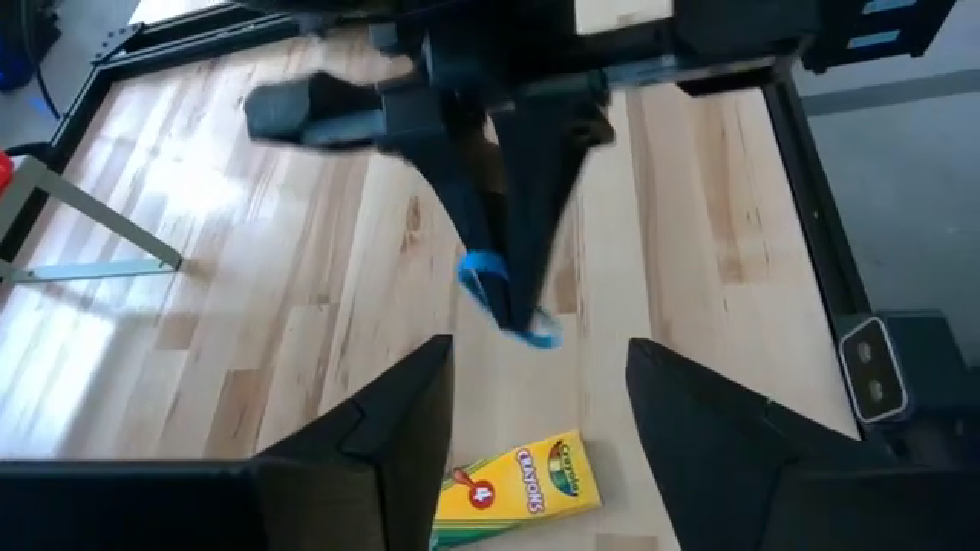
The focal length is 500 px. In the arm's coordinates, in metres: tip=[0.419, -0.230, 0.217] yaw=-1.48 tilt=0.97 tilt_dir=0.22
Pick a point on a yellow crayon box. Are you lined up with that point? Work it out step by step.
Yellow crayon box: pixel (529, 487)
Where the gripper would land if lowered vertically: (580, 514)
Gap right in the image ≈ -0.026 m
Gap up in the image ≈ 0.013 m
Image right, in the arm's axes = (cos(yaw), sin(yaw)) = (cos(-1.48), sin(-1.48)) = (0.091, -0.996)
Image up, in the arm's axes = (-sin(yaw), cos(yaw)) = (0.996, 0.091)
Move = gap right × image right + gap up × image up = -0.026 × (0.091, -0.996) + 0.013 × (0.996, 0.091) = (0.011, 0.027) m
Target = tip + move = (0.419, -0.230) + (0.011, 0.027) = (0.430, -0.203) m
Length of the move = √(0.011² + 0.027²) = 0.029 m
Lined up (within 0.02 m)? 0.029 ≥ 0.02, so no
